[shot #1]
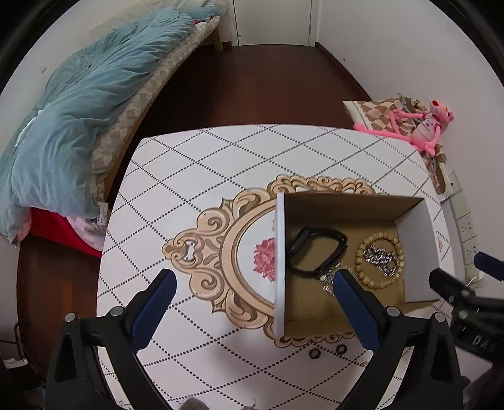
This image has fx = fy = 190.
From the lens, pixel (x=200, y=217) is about 9 inches away.
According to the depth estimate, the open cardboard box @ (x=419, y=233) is 6 inches from the camera.
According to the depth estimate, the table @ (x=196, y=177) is 10 inches from the camera.
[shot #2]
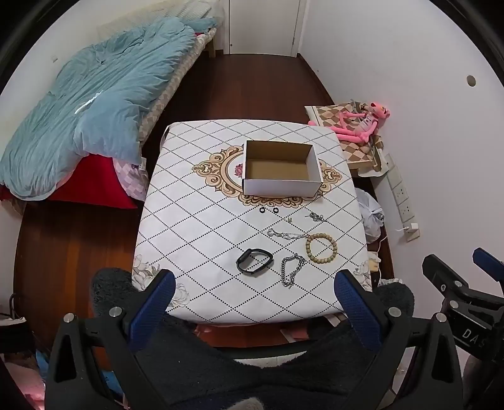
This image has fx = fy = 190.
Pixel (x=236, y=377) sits 10 inches from the camera.
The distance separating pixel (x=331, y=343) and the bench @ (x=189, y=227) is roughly 16 inches.
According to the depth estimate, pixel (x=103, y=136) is 16 inches from the camera.
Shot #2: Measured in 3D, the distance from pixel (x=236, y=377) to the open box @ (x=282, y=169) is 19 inches.
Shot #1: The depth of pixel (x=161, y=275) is 4 inches.
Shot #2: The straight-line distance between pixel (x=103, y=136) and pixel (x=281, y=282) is 25 inches.
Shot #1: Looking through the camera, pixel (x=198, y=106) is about 41 inches away.
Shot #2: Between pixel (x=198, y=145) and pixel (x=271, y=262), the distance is 15 inches.
